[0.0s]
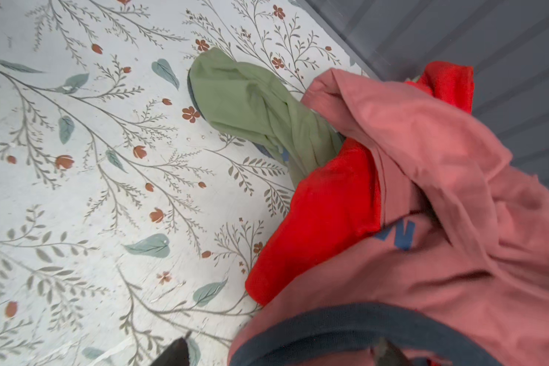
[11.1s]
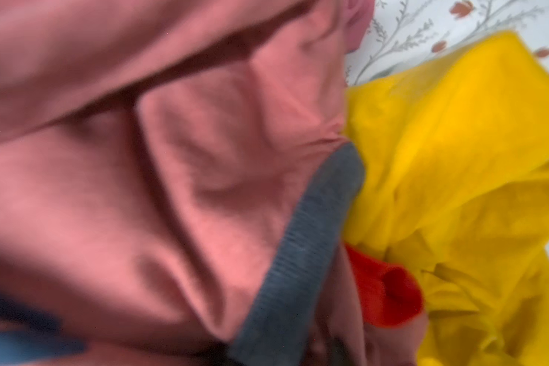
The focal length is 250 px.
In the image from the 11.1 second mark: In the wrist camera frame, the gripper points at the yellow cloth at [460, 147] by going up.
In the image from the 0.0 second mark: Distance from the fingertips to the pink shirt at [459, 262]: 5.3 inches.
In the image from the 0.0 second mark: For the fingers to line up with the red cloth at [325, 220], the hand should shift 1.4 inches to the right.
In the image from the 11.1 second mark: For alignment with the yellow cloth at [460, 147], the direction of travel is right.
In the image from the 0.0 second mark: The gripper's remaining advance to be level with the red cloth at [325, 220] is 4.8 inches.
